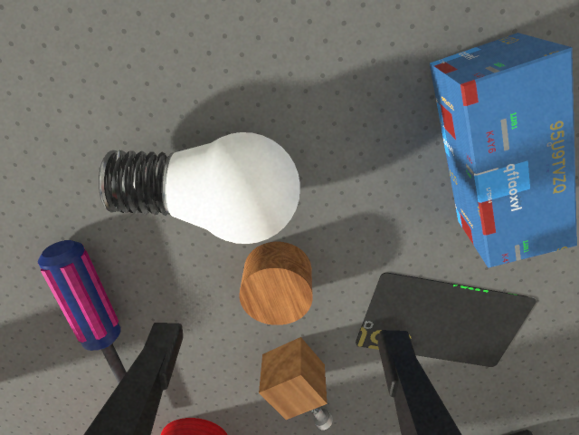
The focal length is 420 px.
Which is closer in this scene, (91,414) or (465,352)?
(465,352)

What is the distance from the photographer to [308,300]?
0.20m

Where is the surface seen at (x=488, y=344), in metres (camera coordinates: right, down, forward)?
(0.114, 0.073, 0.243)

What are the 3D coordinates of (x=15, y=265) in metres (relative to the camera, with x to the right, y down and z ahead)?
(-0.144, 0.025, 0.223)

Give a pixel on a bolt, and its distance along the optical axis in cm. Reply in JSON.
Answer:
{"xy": [322, 418], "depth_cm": 26.7}

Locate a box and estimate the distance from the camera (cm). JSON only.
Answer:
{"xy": [510, 145], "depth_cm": 14.5}

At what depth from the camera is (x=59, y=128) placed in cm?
18.5

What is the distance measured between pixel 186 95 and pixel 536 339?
22.8 cm

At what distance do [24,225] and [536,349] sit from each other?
28.5 cm

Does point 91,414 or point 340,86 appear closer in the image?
point 340,86

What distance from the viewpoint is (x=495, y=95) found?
0.14 metres

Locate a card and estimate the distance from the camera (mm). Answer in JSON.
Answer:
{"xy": [445, 318], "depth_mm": 234}

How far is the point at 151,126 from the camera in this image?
0.18 metres

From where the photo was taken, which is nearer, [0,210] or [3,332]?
[0,210]

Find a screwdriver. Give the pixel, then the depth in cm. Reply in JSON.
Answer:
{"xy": [82, 299], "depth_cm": 20.7}

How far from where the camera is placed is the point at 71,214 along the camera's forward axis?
0.679 feet

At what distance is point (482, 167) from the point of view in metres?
0.15

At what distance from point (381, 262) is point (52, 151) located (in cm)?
16.4

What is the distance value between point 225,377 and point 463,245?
16.0 cm

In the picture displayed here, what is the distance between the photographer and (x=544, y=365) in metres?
0.25

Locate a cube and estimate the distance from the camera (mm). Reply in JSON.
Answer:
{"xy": [293, 379], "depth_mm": 223}

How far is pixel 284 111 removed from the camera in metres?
0.18

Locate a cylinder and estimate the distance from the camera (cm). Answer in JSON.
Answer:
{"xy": [277, 284], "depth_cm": 19.8}
